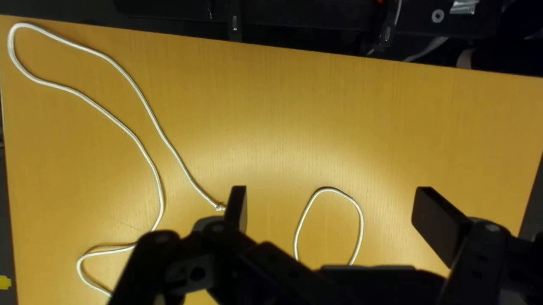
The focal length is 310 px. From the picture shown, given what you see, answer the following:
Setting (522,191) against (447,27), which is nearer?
(447,27)

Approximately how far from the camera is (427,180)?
548mm

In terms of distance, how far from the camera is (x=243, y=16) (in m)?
0.48

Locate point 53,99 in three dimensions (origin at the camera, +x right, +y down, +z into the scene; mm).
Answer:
(-349, -86, 502)

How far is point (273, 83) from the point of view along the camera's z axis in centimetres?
50.5

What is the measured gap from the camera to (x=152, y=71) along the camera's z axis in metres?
0.50

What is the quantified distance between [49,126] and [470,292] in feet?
1.98

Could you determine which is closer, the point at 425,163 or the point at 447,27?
the point at 447,27

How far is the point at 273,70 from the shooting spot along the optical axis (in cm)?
50.0

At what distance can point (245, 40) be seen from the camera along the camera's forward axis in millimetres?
494

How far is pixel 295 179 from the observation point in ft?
1.78

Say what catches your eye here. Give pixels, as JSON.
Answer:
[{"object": "rope curve", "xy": [328, 189]}]

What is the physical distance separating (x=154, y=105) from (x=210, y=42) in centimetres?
13.6

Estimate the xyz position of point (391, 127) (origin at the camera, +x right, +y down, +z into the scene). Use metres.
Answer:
(0.201, -0.042, 0.524)

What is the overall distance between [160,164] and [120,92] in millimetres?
132

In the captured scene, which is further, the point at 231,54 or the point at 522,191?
the point at 522,191

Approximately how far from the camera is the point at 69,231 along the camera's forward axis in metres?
0.56

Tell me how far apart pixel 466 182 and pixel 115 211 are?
24.43 inches
